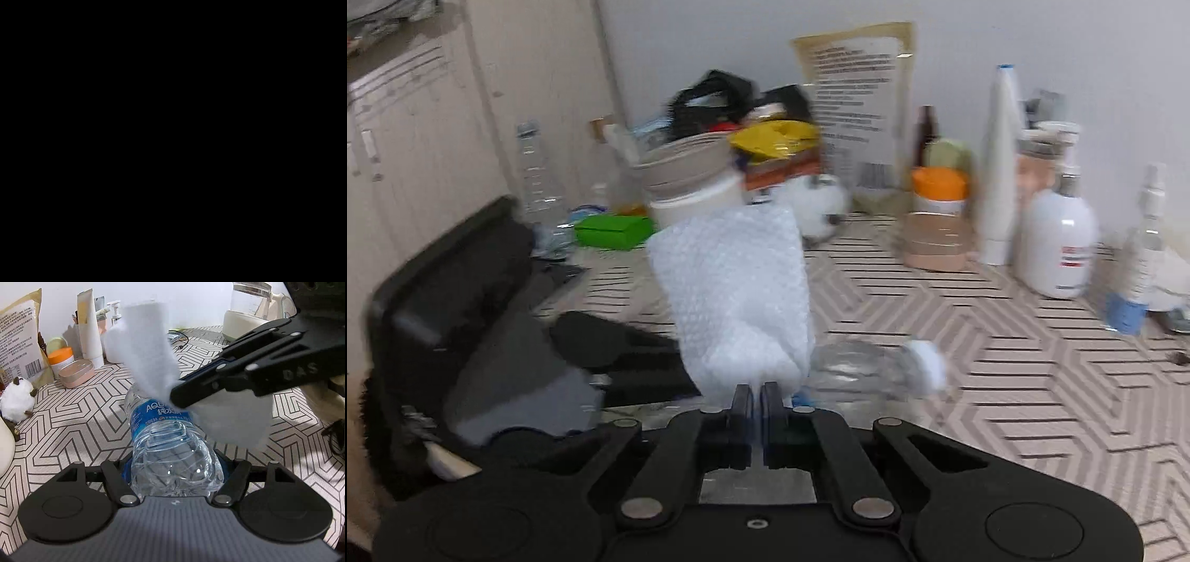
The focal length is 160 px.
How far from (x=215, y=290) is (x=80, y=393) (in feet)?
2.27

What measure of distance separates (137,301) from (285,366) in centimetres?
55.1

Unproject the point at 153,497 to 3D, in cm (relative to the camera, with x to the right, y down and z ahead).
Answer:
(-0.9, 3.4, 6.2)

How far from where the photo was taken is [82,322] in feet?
0.84

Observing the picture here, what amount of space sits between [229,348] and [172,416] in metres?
0.08

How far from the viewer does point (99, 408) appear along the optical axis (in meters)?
0.23

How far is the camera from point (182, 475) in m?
0.10

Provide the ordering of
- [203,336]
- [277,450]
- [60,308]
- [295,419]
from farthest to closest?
[203,336], [60,308], [295,419], [277,450]

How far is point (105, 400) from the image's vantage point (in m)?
0.24

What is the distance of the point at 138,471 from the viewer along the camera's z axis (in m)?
0.10

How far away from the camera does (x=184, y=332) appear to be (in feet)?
1.81

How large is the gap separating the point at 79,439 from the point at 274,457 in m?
0.25

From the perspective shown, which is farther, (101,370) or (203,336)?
(203,336)

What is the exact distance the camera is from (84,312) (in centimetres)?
24.3

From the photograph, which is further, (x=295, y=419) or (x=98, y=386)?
(x=98, y=386)

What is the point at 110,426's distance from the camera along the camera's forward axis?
0.659ft

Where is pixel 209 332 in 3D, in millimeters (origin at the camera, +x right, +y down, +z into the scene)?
(136, -337, 576)

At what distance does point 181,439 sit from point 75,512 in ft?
0.26

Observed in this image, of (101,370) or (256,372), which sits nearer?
(256,372)

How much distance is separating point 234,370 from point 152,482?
83 mm

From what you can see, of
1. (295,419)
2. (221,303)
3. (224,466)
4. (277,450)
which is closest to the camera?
(224,466)

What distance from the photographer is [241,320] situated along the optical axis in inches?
15.40

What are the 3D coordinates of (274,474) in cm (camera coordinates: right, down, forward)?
(5.4, 3.2, 7.2)
